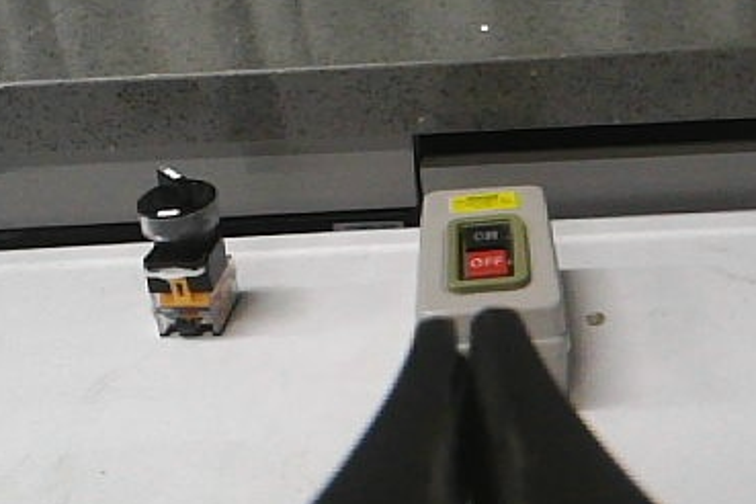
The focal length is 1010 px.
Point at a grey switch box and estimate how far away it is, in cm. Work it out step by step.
Position in the image: (486, 236)
Endpoints: (418, 287), (560, 287)
Apparent size = 560 - 418 = 142 px
Real size ~ 5.6 cm
Depth = focal length * real size / apparent size = 1010 * 5.6 / 142 = 39.8 cm
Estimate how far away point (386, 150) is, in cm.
53.9
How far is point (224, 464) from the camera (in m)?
0.386
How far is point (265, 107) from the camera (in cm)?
51.6
